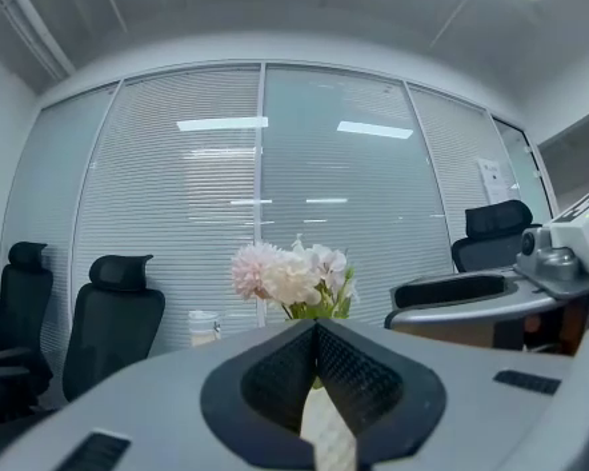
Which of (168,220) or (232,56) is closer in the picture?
(168,220)

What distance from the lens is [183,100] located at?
1.009 meters

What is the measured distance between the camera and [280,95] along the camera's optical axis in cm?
106.3

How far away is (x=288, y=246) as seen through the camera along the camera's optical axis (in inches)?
36.62

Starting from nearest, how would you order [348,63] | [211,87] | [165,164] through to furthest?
[165,164] → [211,87] → [348,63]

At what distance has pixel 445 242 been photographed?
3.273 ft

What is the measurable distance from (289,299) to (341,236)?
0.840 m

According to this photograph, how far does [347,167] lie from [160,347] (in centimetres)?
129.9

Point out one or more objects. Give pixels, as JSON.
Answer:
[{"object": "vase", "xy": [331, 443]}]

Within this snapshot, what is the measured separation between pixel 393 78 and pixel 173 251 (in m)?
1.862

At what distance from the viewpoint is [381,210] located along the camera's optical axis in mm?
994

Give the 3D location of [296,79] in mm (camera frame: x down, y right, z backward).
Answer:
(-1027, -2, -1098)

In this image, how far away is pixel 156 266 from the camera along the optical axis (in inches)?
33.98

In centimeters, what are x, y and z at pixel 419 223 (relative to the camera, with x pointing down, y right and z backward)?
(-5.7, 69.6, -100.1)

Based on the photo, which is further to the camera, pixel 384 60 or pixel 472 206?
pixel 384 60

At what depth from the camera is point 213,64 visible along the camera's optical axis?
104.7 cm

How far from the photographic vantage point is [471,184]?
1085mm

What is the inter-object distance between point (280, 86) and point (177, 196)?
0.915 m
